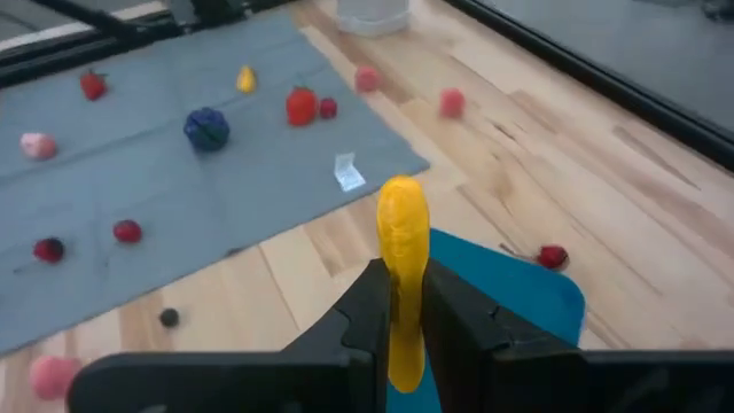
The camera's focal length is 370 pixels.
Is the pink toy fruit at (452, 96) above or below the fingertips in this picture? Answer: above
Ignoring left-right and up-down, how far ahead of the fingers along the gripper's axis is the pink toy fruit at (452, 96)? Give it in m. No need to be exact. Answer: around 0.37 m
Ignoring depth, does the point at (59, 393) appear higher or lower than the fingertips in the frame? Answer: lower
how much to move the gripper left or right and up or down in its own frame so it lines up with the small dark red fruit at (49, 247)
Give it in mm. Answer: left by 314 mm, down by 102 mm
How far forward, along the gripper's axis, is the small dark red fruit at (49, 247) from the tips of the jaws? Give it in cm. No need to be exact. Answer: around 22 cm
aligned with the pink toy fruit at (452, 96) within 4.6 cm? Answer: nope
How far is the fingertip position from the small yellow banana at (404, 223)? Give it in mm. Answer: around 18 mm
